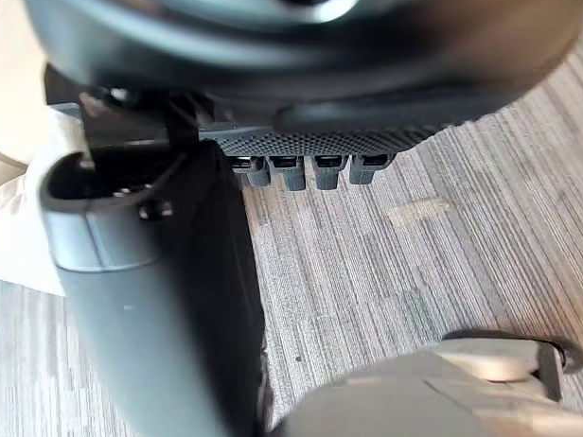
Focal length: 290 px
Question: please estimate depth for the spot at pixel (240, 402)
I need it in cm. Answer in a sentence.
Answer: From the viewpoint of this photo, the spot at pixel (240, 402) is 6 cm away.

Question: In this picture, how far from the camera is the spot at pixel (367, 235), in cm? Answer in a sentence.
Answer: Measured from the camera, the spot at pixel (367, 235) is 57 cm away.

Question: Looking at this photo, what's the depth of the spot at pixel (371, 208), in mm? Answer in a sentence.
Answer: The camera sees the spot at pixel (371, 208) at a depth of 581 mm.

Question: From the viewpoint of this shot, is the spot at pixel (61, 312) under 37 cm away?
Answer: No

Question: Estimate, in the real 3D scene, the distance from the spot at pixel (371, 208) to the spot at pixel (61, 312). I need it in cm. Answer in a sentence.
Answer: The straight-line distance between the spot at pixel (371, 208) and the spot at pixel (61, 312) is 91 cm.

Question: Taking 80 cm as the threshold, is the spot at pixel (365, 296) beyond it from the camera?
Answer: No

